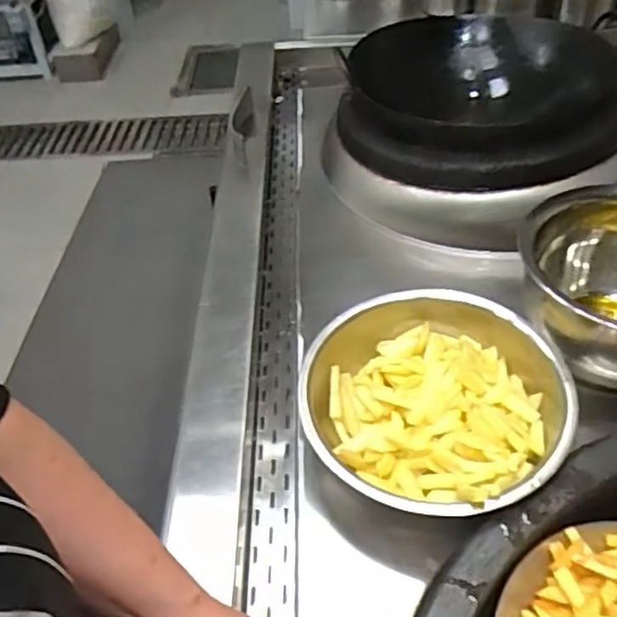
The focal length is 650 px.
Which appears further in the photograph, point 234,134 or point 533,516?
point 234,134

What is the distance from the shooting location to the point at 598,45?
3.532 ft

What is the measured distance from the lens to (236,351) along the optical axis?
0.772 metres

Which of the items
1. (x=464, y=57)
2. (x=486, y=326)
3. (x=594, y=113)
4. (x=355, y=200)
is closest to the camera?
(x=486, y=326)

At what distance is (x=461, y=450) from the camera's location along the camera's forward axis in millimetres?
656

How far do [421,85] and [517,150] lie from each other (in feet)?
1.228

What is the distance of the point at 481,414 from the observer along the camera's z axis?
683 millimetres

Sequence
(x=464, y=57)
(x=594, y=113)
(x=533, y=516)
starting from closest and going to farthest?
(x=533, y=516)
(x=594, y=113)
(x=464, y=57)

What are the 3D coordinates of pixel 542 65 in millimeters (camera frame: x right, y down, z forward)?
(408, -424, 1127)

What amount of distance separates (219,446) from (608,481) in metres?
0.386

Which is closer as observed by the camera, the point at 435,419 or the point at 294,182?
the point at 435,419

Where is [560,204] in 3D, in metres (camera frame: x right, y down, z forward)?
(0.318, -0.131, 0.815)

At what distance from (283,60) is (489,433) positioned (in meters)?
1.176

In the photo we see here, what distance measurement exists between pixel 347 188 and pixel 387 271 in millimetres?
160

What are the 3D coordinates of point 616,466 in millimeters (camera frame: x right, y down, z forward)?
(300, 154, 631)

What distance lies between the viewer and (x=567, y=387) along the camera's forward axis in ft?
2.139

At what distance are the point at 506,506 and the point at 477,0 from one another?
129.5 cm

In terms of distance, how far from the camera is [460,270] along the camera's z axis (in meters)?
1.026

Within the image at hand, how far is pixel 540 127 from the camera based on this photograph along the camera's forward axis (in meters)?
0.918

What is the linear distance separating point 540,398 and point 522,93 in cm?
63.9

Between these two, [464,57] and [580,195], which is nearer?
[580,195]

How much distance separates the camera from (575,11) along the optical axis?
4.579ft

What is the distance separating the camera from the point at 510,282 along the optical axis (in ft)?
3.289
